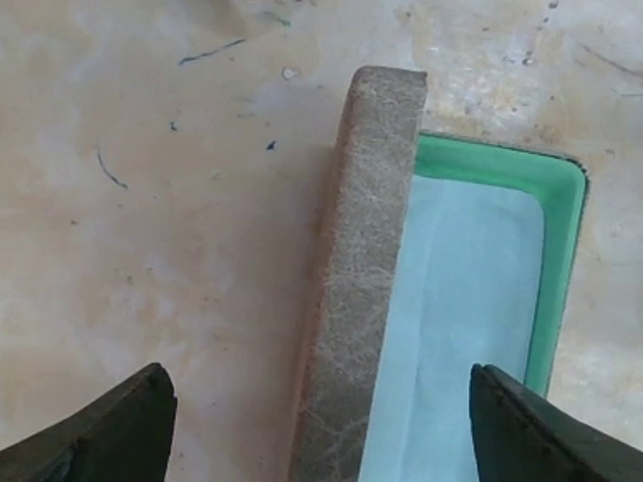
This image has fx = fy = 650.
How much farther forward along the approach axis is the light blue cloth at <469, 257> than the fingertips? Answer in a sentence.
Along the tool axis, the light blue cloth at <469, 257> sits beyond the tool tip by 7.5 centimetres.
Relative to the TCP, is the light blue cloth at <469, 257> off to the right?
Yes
